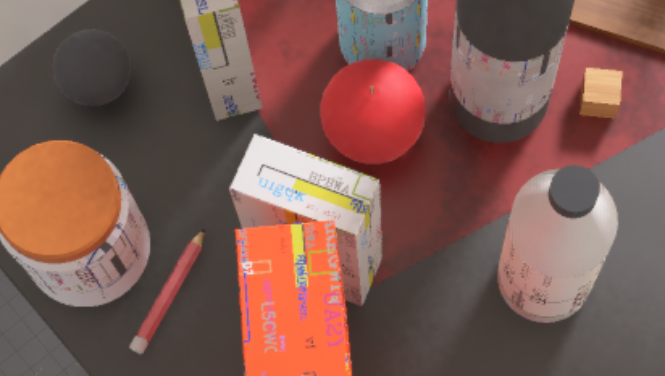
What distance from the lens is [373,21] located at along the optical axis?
1033 millimetres

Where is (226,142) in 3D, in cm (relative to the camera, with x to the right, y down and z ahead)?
(-7.9, -3.4, 112.0)

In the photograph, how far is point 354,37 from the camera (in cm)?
107.3

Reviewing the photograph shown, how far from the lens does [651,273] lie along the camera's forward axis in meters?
1.074

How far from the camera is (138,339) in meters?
1.063

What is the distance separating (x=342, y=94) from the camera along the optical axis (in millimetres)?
1058

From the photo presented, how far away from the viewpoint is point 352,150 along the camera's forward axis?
1.066 m

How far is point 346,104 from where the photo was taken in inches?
41.51

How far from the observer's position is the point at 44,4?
1776mm

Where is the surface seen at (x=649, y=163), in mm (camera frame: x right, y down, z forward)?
(237, -18, 1101)

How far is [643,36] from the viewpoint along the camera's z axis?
1127 mm

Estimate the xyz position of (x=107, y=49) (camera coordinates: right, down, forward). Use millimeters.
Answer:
(-163, -101, 1092)
